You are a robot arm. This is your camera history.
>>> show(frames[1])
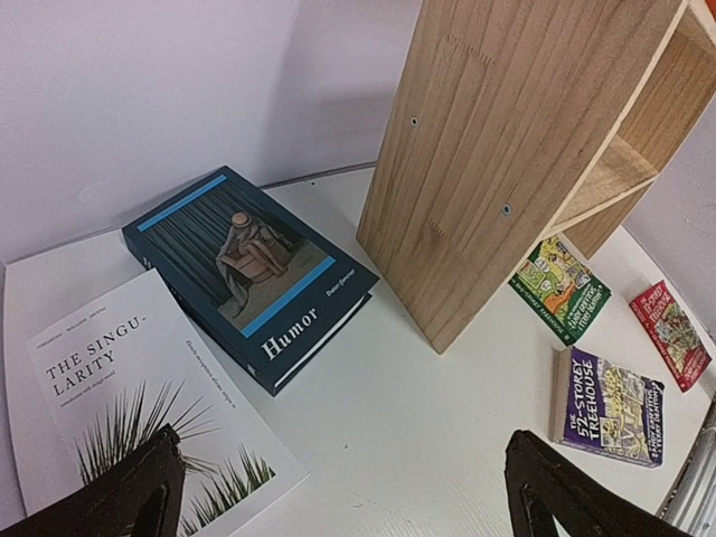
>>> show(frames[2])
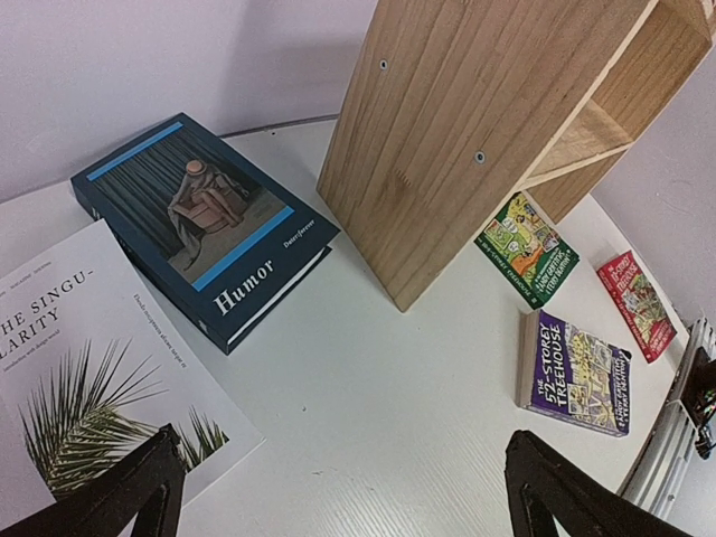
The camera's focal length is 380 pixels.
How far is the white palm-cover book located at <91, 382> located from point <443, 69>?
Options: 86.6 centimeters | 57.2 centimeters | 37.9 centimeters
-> 37.9 centimeters
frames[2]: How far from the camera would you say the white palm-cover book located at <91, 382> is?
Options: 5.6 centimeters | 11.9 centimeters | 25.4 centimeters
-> 25.4 centimeters
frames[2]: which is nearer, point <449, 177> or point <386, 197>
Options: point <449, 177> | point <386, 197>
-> point <449, 177>
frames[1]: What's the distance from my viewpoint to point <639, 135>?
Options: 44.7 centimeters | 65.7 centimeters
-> 44.7 centimeters
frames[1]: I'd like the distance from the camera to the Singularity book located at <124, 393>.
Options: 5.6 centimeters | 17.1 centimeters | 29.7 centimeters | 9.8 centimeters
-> 29.7 centimeters
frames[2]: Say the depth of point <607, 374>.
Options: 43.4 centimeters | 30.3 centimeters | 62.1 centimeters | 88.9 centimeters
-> 43.4 centimeters
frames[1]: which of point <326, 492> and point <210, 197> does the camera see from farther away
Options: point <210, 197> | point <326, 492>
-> point <210, 197>
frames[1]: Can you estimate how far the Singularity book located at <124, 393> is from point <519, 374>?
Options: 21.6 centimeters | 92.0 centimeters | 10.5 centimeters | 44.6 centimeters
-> 44.6 centimeters
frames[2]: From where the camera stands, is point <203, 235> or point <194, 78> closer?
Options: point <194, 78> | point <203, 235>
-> point <203, 235>
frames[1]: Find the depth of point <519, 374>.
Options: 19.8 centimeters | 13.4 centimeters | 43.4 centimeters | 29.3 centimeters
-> 43.4 centimeters
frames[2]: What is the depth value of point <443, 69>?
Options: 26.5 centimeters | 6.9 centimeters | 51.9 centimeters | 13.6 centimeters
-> 26.5 centimeters
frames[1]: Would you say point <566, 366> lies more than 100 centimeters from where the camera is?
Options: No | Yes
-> No
